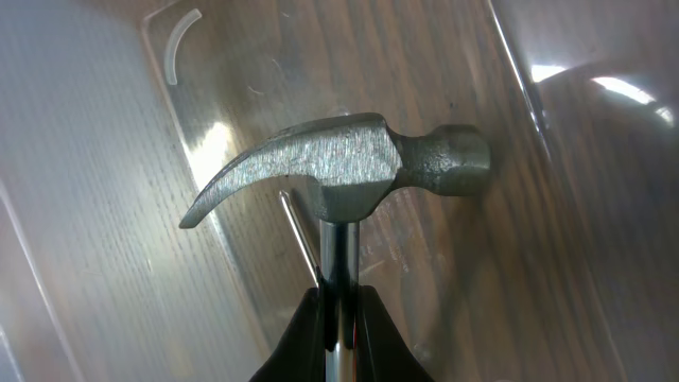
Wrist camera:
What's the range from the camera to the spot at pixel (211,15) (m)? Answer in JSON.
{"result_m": 0.170}
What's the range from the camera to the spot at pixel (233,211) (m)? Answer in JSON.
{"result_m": 0.178}
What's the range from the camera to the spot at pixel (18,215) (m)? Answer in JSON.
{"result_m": 0.198}
